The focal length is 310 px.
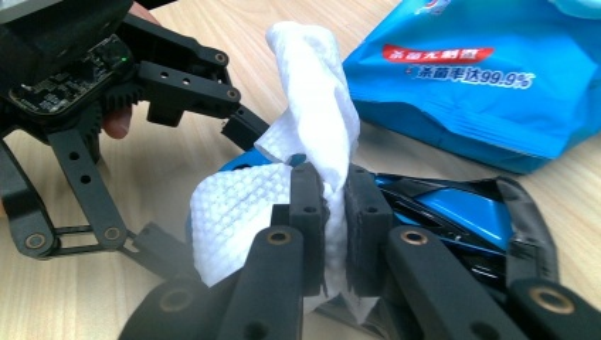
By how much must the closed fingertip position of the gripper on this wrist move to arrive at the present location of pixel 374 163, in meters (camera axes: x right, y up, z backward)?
(0.034, 0.010, -0.064)

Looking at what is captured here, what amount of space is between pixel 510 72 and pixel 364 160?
8.0cm

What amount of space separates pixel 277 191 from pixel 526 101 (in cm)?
11.5

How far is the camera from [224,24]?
0.31 metres

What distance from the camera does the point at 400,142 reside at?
18.3 cm

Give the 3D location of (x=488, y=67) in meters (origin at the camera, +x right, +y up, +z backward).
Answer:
(0.085, 0.046, -0.138)

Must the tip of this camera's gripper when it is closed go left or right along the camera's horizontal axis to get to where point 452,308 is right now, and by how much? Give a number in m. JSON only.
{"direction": "right", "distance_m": 0.016}

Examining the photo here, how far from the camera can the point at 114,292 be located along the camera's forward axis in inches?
5.95

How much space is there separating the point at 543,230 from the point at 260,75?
20.6cm

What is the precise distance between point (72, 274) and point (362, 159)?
0.17m

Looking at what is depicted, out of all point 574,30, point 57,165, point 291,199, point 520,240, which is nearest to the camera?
point 291,199

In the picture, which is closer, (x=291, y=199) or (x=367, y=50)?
(x=291, y=199)

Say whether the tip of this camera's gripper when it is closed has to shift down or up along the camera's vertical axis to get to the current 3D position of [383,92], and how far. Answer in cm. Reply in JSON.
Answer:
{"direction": "up", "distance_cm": 4.6}

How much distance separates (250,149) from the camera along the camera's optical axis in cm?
16.4

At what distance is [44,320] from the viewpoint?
0.485 ft

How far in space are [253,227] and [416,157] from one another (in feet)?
0.39

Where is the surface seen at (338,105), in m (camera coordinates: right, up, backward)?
(0.015, 0.025, -0.120)

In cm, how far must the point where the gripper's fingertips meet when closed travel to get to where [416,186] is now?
4.5

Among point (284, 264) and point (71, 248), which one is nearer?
point (284, 264)

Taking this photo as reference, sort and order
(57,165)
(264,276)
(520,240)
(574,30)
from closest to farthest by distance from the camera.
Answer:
(264,276) → (520,240) → (574,30) → (57,165)

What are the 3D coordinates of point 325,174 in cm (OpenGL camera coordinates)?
(0.8, -0.2, -9.7)

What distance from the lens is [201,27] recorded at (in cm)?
31.9

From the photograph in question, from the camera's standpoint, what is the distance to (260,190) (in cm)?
9.6

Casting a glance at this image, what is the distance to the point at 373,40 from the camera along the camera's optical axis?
15.5 centimetres

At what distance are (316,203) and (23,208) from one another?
10.0 cm

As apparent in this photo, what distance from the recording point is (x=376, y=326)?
9.4 cm
